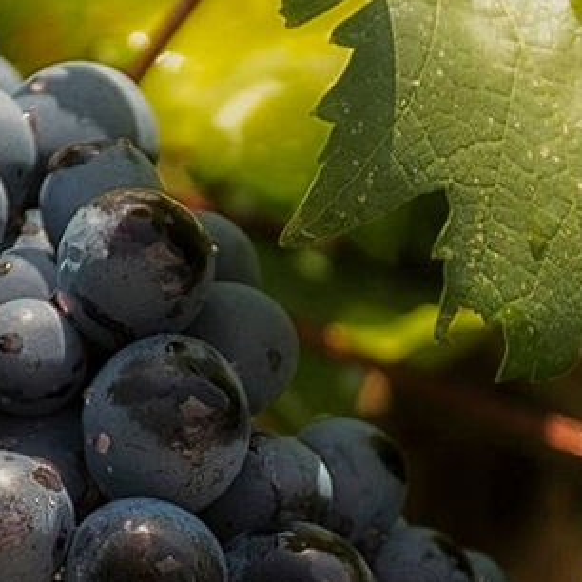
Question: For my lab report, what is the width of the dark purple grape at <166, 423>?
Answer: 1.5 cm

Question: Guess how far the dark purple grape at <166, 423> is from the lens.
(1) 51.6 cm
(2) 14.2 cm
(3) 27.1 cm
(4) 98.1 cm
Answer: 3

